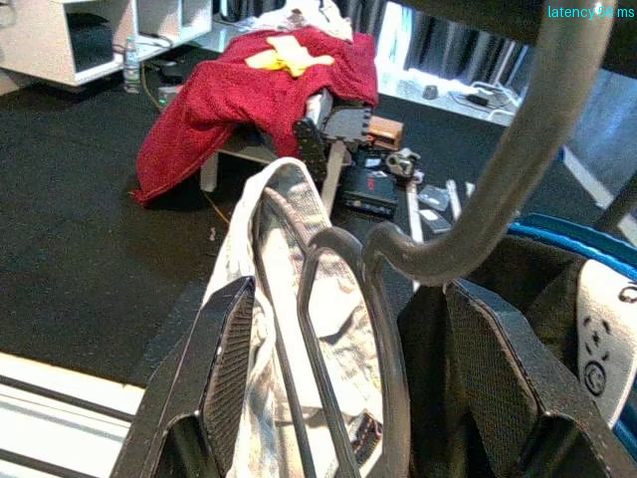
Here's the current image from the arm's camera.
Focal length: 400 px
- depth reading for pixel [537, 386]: 7 centimeters
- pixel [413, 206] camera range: 171 centimeters
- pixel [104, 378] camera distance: 90 centimeters
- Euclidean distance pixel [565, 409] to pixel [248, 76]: 128 centimeters
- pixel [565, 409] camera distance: 7 centimeters
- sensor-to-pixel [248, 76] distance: 121 centimeters
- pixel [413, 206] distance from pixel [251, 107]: 85 centimeters
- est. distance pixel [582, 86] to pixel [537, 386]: 5 centimeters
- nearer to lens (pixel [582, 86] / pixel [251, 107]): pixel [582, 86]
